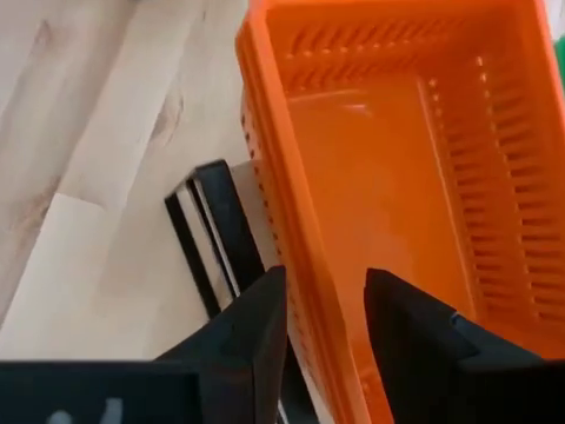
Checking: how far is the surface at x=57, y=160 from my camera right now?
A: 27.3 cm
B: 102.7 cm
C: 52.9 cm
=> A: 27.3 cm
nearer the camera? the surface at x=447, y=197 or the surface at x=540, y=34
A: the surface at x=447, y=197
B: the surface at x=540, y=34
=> B: the surface at x=540, y=34
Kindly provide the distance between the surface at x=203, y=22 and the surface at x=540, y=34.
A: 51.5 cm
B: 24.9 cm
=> B: 24.9 cm
